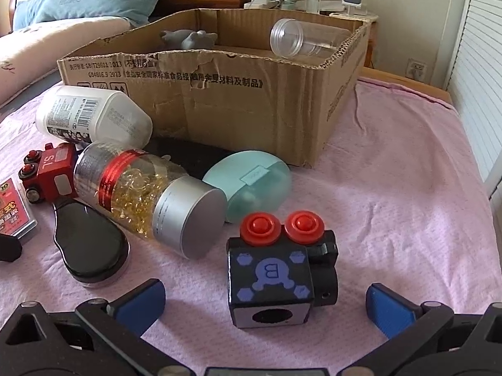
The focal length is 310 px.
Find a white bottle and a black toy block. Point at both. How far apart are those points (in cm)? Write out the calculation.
White bottle: at (78, 114), depth ≈ 17.7 cm
Black toy block: at (280, 267), depth ≈ 13.0 cm
Gap across the image ≈ 16.1 cm
Depth gap = 17.7 - 13.0 = 4.7 cm
Distance = √(gap across the image² + depth gap²) = √(16.1² + 4.7²) = 16.8 cm
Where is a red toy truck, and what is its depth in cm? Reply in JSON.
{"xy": [46, 175], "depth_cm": 17.6}
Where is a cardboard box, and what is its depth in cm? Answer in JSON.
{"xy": [234, 96], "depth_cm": 18.8}
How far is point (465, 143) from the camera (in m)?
0.265
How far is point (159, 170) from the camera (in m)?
0.151
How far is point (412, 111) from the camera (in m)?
0.293
